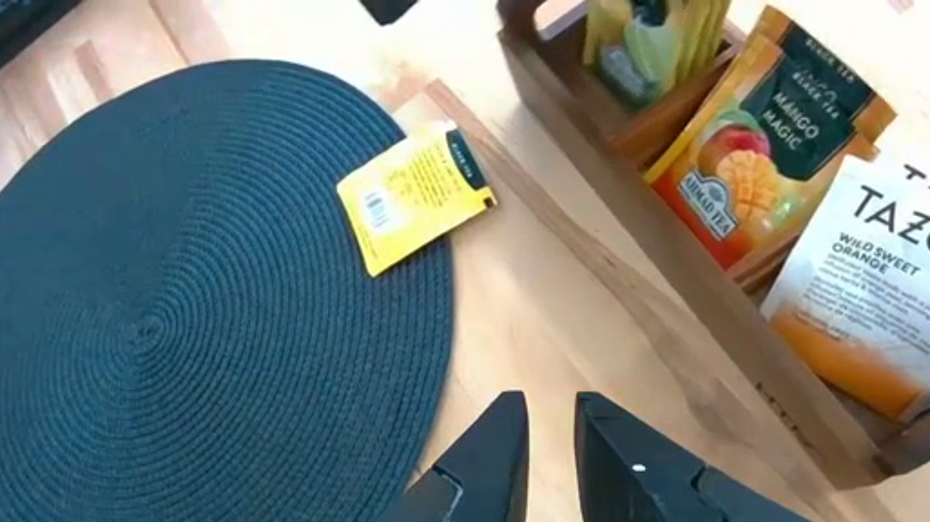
1. Looking from the camera, should the label 'the yellow tea sachet located at 417,191 is on the right of the packet located at 900,296' be rejected?
Yes.
2. An arrow in the image starts at the yellow tea sachet located at 417,191 and ends at the packet located at 900,296. Ignoring vertical movement, which way does it point, right or left?
Right.
